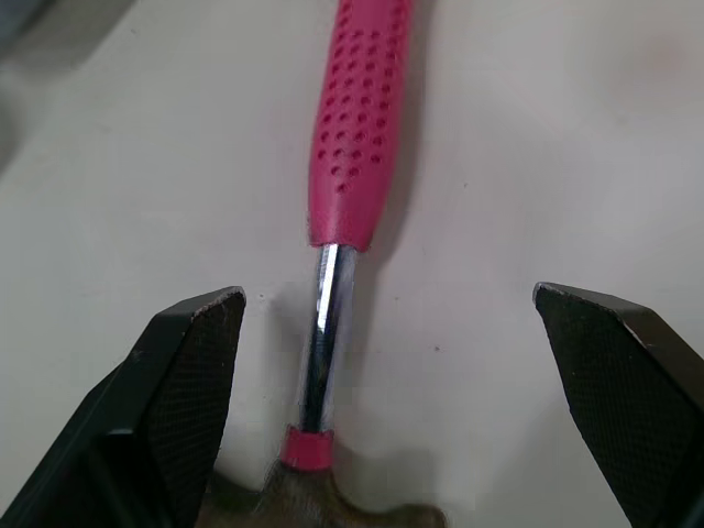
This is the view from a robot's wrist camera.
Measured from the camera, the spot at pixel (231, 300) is 92 millimetres away.
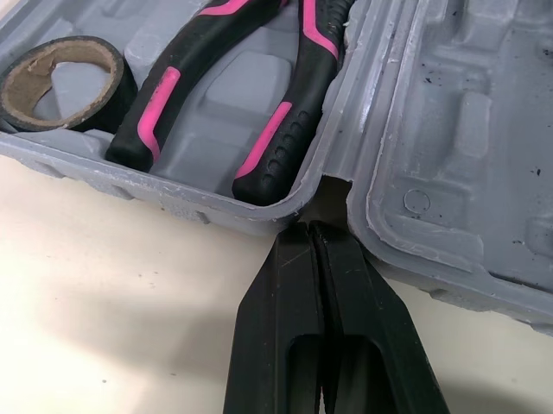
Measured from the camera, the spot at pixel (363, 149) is 87 millimetres away.
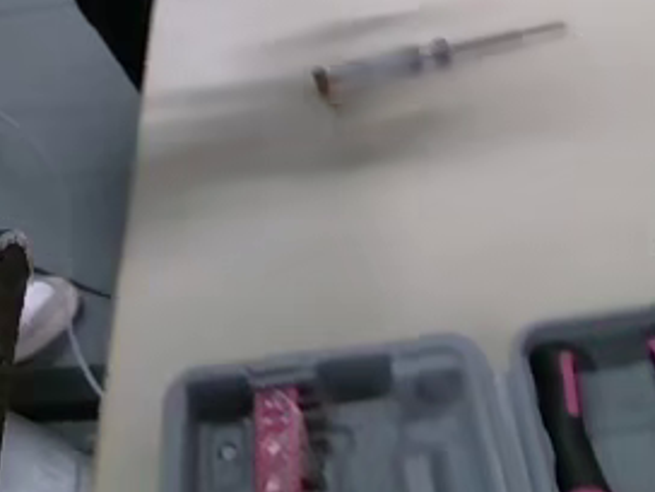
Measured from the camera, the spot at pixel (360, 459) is 337 millimetres away.
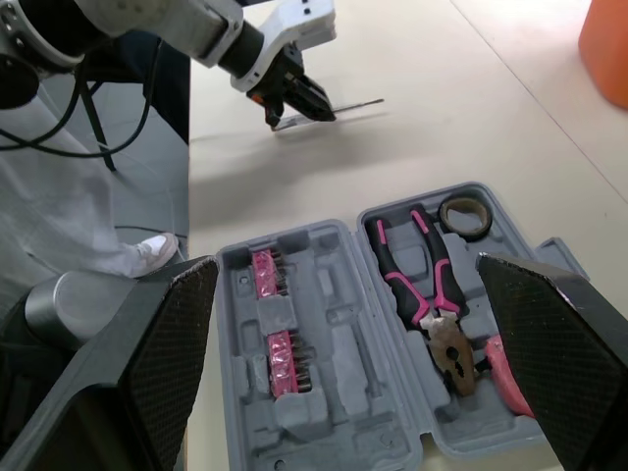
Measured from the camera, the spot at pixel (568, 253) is 275 millimetres away.
